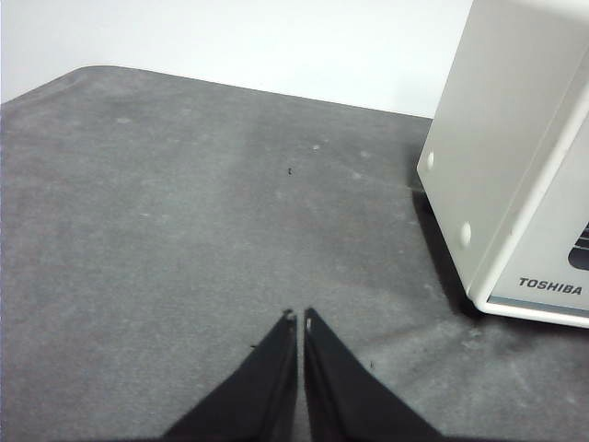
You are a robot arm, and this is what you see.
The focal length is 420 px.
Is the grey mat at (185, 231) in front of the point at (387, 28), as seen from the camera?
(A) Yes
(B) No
A
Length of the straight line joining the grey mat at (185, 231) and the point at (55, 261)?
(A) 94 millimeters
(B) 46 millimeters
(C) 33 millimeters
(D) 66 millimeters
A
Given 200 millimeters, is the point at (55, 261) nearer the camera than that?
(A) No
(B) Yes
A
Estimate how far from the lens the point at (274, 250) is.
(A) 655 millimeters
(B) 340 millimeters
B
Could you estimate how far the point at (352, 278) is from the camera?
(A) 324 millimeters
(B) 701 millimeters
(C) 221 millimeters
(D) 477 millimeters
A
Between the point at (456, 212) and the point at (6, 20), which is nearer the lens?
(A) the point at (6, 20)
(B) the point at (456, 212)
B
